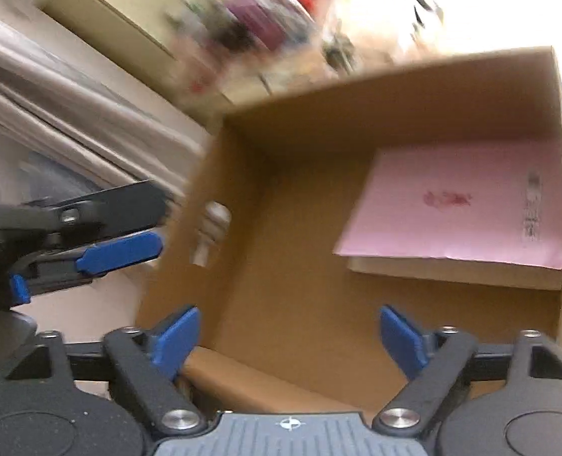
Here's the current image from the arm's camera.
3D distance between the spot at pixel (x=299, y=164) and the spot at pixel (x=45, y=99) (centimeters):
89
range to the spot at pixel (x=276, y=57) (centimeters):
84
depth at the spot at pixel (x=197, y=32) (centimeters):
92
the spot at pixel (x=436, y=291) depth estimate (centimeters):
28
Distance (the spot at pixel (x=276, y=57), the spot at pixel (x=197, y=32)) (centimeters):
27
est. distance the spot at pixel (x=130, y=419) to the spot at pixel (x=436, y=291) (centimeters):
27
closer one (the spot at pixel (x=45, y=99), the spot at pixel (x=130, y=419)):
spot at pixel (x=130, y=419)
